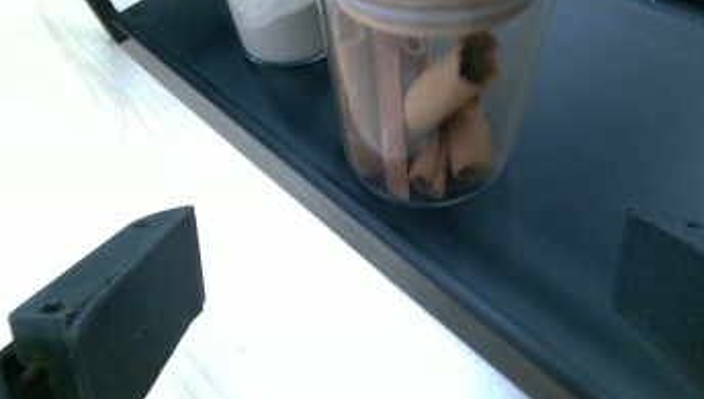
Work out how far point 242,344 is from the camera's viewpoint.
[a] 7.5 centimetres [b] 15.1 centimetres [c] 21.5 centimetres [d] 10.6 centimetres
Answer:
b
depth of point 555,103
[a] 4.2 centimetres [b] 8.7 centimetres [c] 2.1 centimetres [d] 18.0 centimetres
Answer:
d
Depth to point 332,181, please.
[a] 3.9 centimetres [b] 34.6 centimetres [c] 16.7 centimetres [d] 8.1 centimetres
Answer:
c
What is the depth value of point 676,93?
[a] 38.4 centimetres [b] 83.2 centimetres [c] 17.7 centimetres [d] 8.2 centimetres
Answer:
c
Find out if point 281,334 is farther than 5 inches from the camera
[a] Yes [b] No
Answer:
a
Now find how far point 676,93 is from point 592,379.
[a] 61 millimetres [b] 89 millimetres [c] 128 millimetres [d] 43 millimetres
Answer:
c
